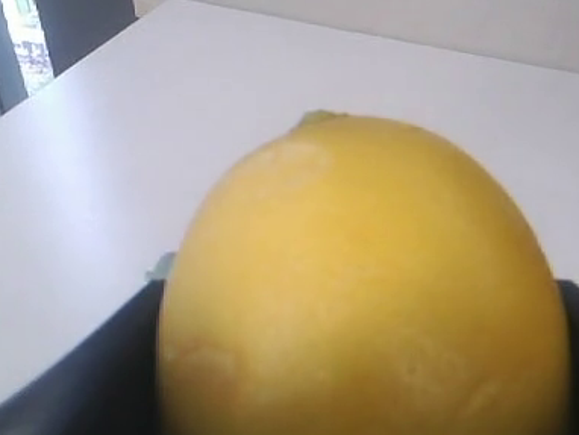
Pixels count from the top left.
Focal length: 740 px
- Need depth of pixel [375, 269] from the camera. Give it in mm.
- 85 mm or so.
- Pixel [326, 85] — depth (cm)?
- The camera is 69.2 cm from pixel [326, 85].
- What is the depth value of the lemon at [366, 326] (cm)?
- Roughly 8.3 cm.
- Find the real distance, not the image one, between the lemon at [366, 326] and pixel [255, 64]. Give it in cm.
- Straight line: 67.5 cm.
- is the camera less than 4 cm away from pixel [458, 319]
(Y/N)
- N
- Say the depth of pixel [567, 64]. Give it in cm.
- Its depth is about 71.3 cm.
